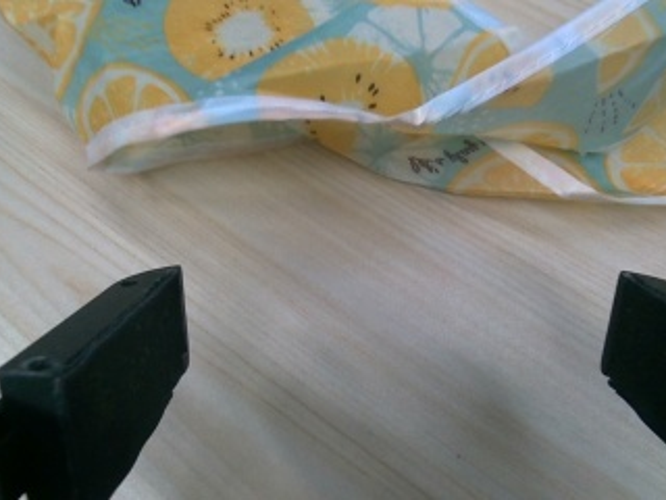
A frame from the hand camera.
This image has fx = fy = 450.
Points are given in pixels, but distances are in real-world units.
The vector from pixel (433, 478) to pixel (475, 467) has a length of 11 mm.
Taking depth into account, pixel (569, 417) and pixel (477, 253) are 53 mm apart.
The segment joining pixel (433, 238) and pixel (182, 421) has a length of 91 mm.
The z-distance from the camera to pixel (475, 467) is 116 mm.
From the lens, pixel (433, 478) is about 115 mm away.
